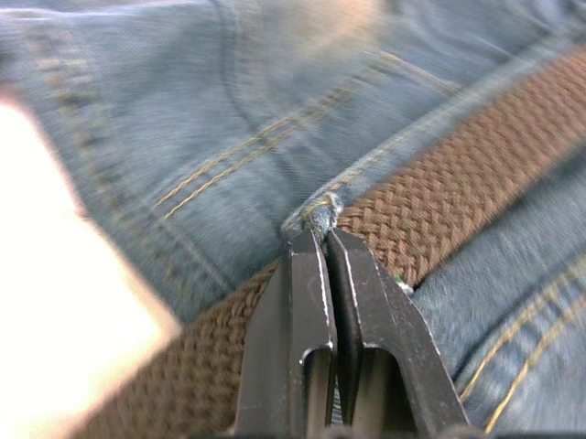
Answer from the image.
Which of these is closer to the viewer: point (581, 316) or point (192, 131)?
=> Point (581, 316) is nearer.
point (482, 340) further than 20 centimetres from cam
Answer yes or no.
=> no
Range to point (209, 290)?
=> Point (209, 290) sits about 10.2 centimetres away.
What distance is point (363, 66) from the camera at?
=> About 16.5 centimetres from the camera.
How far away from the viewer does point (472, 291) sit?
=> 10.0 centimetres from the camera.
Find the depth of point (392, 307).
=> Its depth is about 6.5 centimetres.
